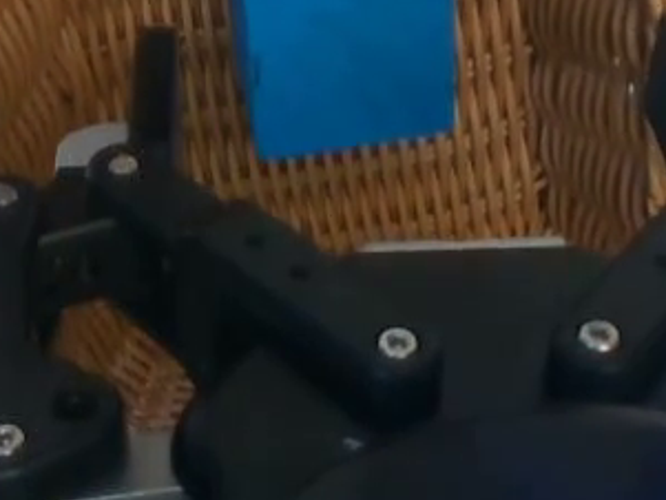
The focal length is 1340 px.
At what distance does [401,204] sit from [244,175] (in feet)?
0.161

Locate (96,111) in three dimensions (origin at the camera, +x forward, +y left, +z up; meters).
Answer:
(0.374, 0.066, 0.039)

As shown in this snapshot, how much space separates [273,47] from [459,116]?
94mm

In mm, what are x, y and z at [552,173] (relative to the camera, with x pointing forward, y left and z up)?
(402, -64, 23)

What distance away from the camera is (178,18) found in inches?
14.32

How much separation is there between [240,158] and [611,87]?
0.107 m

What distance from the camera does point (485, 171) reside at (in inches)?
15.93

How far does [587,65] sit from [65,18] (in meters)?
0.140

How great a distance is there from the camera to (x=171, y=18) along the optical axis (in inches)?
14.23

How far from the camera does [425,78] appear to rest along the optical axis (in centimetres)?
32.1

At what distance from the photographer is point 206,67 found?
1.223 ft

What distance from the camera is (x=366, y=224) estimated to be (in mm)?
410

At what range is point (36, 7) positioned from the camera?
1.133 feet

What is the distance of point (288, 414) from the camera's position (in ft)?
0.455

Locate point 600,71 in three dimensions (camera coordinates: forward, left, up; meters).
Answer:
(0.357, -0.070, 0.047)

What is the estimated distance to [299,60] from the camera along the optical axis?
0.314 metres
